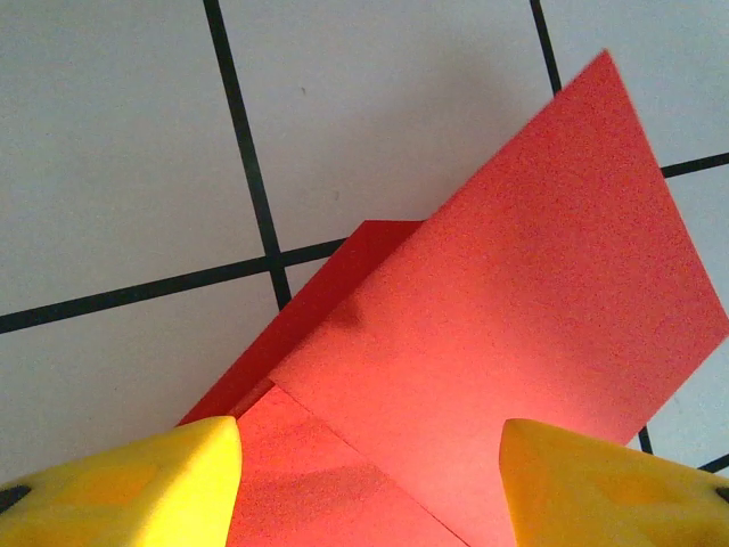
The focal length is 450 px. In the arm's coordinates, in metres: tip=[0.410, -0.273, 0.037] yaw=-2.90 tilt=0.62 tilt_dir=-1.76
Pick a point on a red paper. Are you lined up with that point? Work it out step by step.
Red paper: at (550, 299)
Spot straight below the gripper: (356, 429)
Offset right in the picture ≈ 0.049 m
Offset up in the picture ≈ 0.030 m
Picture right, in the arm's axes = (cos(yaw), sin(yaw)) = (cos(-2.90), sin(-2.90)) = (-0.971, -0.239)
Picture up, in the arm's axes = (-sin(yaw), cos(yaw)) = (0.239, -0.971)
Move = offset right × picture right + offset up × picture up = 0.049 × (-0.971, -0.239) + 0.030 × (0.239, -0.971) = (-0.040, -0.041) m
Target = tip + move = (0.410, -0.273) + (-0.040, -0.041) = (0.370, -0.314) m
Length of the move = √((-0.040)² + (-0.041)²) = 0.057 m
Lined up (within 0.02 m)? 0.057 ≥ 0.02, so no
